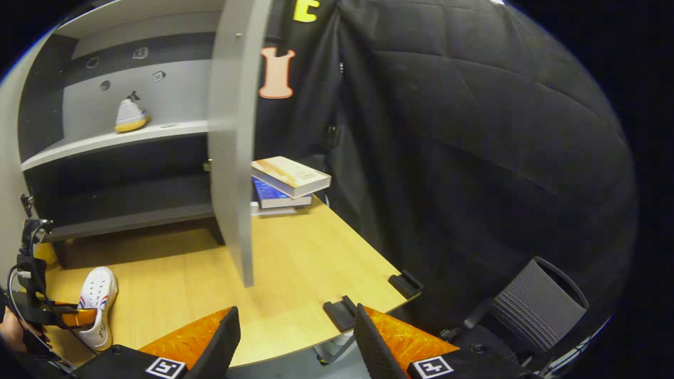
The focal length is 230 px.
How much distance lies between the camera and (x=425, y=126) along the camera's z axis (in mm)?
748

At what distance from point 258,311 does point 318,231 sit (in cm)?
32.4

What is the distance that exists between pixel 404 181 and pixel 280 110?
640 millimetres

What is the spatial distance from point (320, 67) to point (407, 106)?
522 mm

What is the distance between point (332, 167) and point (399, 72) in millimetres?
623

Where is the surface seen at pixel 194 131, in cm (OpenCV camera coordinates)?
(-24.7, -12.9, 33.9)

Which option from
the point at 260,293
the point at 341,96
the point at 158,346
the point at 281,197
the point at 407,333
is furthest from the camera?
the point at 341,96

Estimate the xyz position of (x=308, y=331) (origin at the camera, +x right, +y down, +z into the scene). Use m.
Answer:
(-0.039, 0.275, 0.317)

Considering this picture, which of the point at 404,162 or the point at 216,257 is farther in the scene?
the point at 404,162

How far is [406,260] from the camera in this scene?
86.9cm

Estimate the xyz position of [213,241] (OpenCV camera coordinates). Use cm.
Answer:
(-30.6, 14.3, 48.9)

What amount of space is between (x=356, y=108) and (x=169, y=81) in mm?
776

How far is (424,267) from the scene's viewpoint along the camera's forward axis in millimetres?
812

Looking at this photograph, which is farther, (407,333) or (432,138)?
(432,138)

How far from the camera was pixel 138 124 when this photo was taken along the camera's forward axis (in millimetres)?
298

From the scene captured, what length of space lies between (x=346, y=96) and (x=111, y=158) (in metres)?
1.020

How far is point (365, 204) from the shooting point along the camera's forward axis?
104.5 cm

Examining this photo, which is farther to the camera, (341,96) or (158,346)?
(341,96)

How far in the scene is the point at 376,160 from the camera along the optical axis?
0.955m

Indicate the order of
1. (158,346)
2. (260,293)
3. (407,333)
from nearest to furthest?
(158,346) → (407,333) → (260,293)

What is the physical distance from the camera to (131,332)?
0.185m

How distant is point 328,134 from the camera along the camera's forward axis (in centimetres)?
112.1

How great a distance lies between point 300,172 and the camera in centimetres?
74.5
